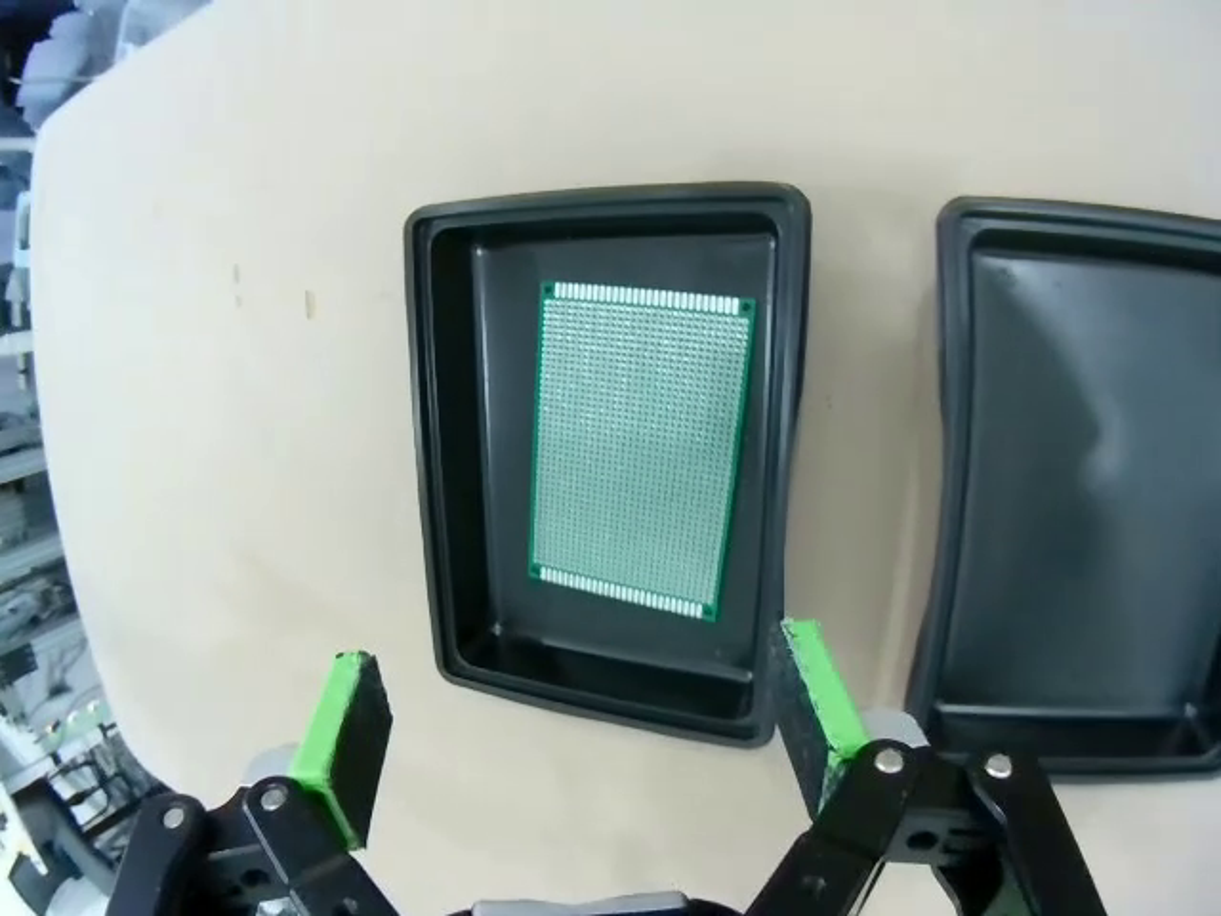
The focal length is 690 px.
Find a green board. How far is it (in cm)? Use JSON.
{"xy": [641, 367], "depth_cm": 24.0}
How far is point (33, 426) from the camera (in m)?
1.834
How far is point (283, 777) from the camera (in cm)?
9.2
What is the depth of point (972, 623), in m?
0.216
